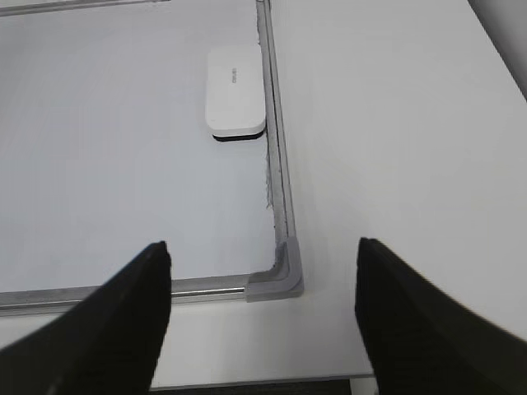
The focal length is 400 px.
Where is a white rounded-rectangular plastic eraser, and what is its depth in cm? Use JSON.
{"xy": [235, 111], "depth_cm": 42.5}
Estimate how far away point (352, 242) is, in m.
0.361
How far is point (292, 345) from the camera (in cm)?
31.7
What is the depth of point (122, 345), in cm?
8.1
